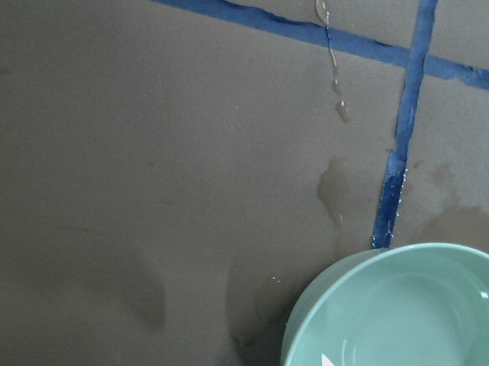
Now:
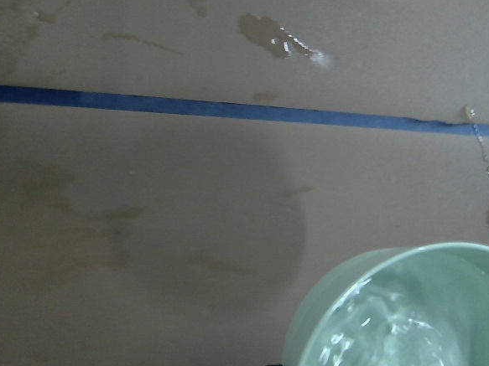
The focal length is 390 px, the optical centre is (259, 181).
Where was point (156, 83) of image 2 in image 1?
out of view
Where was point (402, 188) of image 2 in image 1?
[172, 102]
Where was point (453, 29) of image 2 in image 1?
out of view
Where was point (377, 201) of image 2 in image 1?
[121, 114]
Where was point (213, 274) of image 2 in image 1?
out of view
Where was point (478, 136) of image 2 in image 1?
[331, 50]
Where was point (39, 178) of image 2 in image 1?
out of view
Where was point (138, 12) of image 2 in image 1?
out of view
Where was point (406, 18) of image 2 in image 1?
out of view
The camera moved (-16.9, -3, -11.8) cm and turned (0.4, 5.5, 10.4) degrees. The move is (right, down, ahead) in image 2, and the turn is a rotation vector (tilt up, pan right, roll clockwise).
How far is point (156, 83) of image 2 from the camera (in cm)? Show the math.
In image 1: out of view, so can't triangulate
Depth ≈ 25.1 cm
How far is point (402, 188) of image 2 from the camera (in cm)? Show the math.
In image 1: (172, 102)
Lens distortion: small
With the camera's turn undone = (172, 102) rotated by (-0.4, -5.5, -10.4) degrees = (119, 124)
Shift in x = 119 − 402 = -283 px
Pixels from centre = 119 − 259 = -140 px
Depth = (focal length × move right − pixels from centre × move ahead) / shift = (390 × (-16.9) − (-140) × (-11.8)) / (-283) = (-6591 − 1652) / (-283) = -8243 / (-283) = 29.1 cm
